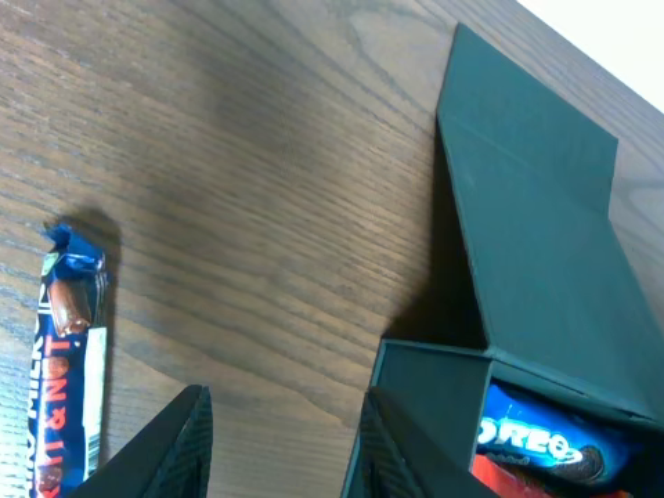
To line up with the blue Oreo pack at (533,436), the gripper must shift right.
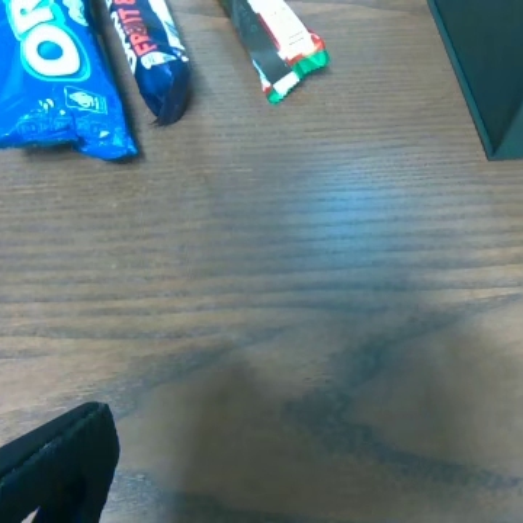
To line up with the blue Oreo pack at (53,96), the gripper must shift left.
